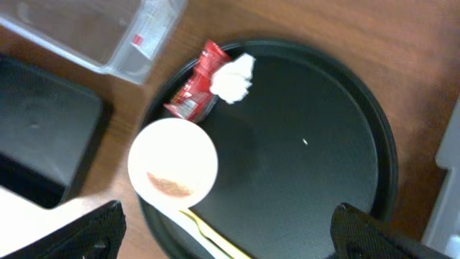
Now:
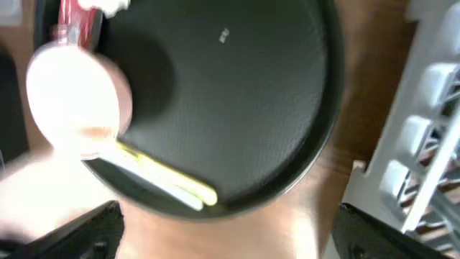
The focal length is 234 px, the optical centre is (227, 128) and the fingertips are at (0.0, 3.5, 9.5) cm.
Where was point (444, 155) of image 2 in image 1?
out of view
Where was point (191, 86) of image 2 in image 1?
[267, 171]
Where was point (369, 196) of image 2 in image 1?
out of view
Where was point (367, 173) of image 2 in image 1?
out of view
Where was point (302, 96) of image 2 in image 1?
[357, 199]
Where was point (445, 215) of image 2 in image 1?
out of view
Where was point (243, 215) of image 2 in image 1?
out of view
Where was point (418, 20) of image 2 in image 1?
[448, 169]
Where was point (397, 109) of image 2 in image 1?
[438, 228]
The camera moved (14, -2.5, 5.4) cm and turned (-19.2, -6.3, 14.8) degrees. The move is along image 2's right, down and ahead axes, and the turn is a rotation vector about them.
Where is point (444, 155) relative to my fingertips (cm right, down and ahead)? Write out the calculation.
Match in image 1: out of view, so can't triangulate
Estimated depth ~ 15.0 cm
Right of the camera ~ 14.1 cm
Down from the camera ~ 1.7 cm
From the fingertips = (right, down, depth) - fingertips = (14.1, 1.7, 15.0) - (0.0, 3.5, 9.5) = (14.1, -1.8, 5.5) cm
If I closed now, would that point be between the fingertips? no
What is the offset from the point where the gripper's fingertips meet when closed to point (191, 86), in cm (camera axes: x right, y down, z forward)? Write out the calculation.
Match in image 1: (267, 171)
Lens distortion: small
With the camera's turn undone = (267, 171) rotated by (19.2, 6.3, -14.8) degrees = (294, 77)
Parallax in x = 294 - 191 = 103 px
Pixels from centre = 294 - 227 = 67 px
Depth = (focal length * move right - pixels from centre * move ahead) / parallax = (234 * 14 - 67 * 5.4) / 103 = (3276 - 361.8) / 103 = 2914.2 / 103 = 28.3 cm
Right of the camera = (x - centre x) * depth / focal length = (191 - 227) * 28.3 / 234 = -4.4 cm
Down from the camera = (y - centre y) * depth / focal length = (86 - 128) * 28.3 / 234 = -5.1 cm
From the fingertips = (right, down, depth) - fingertips = (-4.4, -5.1, 28.3) - (0.0, 3.5, 9.5) = (-4.4, -8.6, 18.8) cm
If I closed now, would that point be between the fingertips? no
